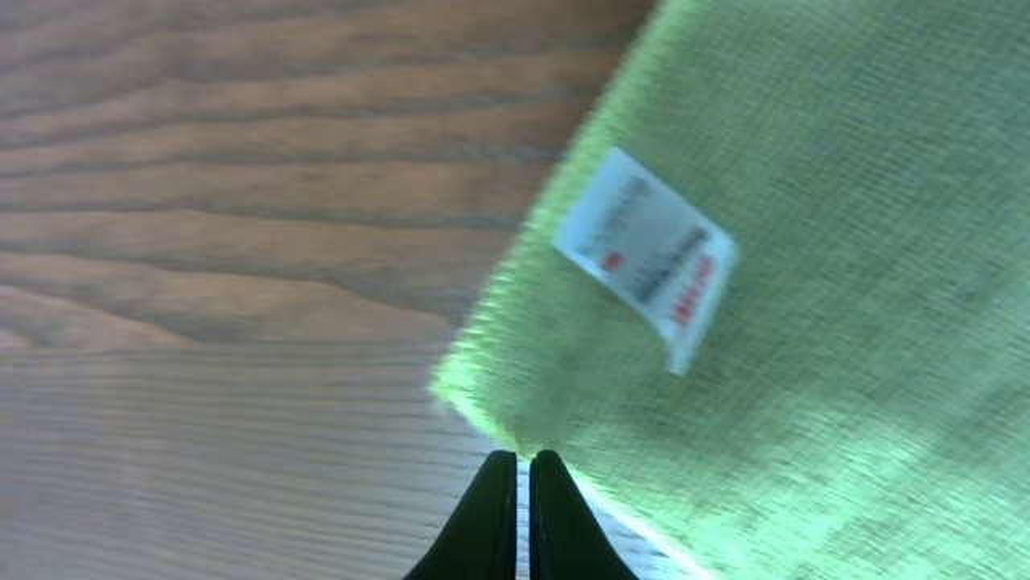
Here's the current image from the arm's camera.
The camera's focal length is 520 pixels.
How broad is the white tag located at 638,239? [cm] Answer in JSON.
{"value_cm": 2.1}
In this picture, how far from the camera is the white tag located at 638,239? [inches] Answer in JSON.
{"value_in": 3.8}
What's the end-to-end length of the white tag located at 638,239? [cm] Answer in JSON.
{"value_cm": 3.2}
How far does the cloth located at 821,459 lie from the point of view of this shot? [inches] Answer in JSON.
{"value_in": 3.6}
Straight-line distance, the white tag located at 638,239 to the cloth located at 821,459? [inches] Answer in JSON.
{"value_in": 2.0}
